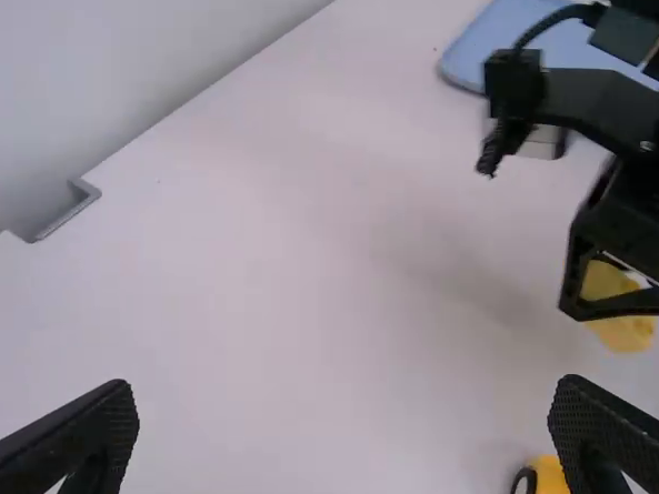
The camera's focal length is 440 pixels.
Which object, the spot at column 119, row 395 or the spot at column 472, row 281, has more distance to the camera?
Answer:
The spot at column 472, row 281
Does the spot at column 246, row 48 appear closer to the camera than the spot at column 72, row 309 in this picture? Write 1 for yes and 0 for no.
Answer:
0
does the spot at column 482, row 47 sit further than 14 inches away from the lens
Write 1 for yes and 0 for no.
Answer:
1
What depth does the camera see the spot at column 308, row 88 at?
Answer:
18.0 inches
